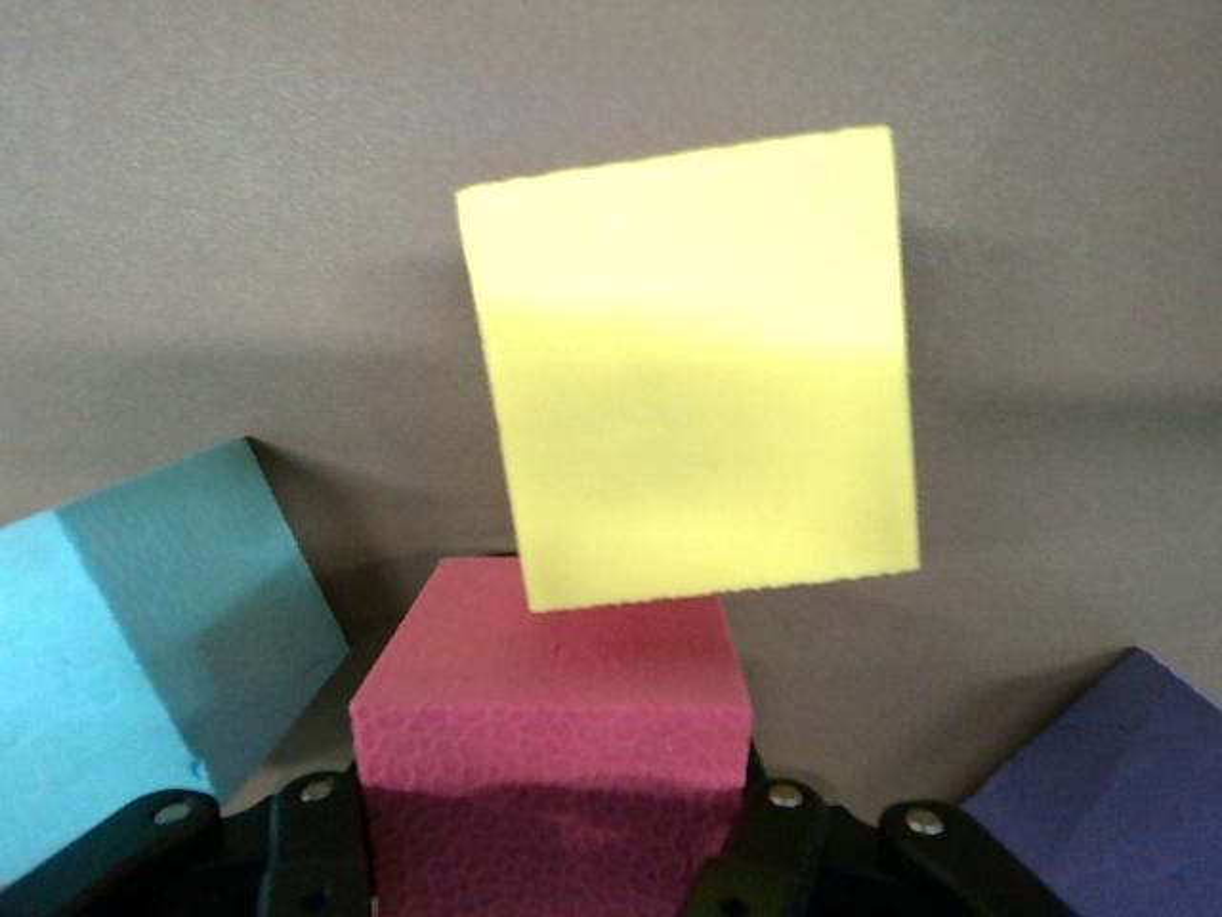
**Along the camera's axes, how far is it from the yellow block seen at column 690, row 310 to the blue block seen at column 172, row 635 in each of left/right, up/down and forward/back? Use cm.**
Left 8.8cm, down 5.1cm, forward 2.8cm

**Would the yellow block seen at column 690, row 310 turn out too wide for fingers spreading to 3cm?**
Yes

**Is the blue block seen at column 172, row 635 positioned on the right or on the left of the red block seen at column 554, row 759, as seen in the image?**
Left

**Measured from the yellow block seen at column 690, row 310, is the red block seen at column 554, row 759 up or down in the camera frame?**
Down

